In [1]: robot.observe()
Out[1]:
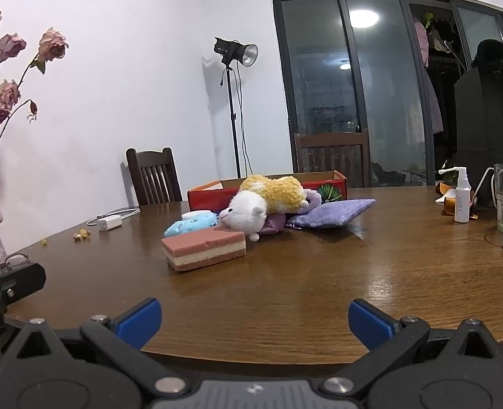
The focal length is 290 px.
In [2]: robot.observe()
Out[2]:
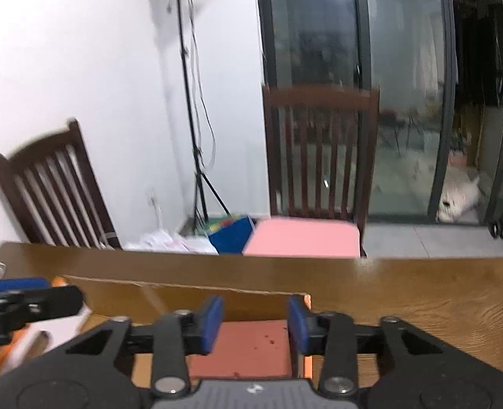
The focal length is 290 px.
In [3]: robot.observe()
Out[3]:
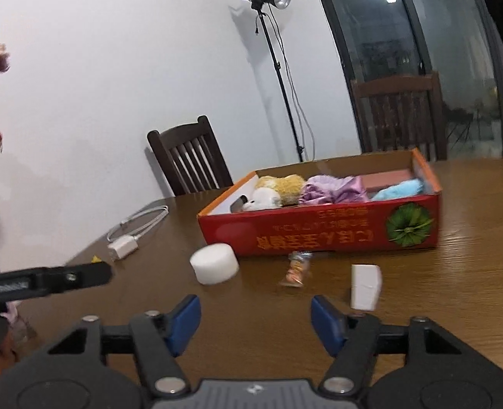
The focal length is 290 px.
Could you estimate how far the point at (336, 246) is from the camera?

Approximately 34.2 cm.

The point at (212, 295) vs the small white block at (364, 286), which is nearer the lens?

The small white block at (364, 286).

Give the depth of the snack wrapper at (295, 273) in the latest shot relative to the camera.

Approximately 32.0 cm.

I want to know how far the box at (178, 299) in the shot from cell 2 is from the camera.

Approximately 31.2 cm.

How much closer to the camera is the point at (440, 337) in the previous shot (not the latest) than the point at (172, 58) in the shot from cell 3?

87.6 cm.

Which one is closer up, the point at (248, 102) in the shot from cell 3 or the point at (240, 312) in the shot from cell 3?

The point at (240, 312) in the shot from cell 3.

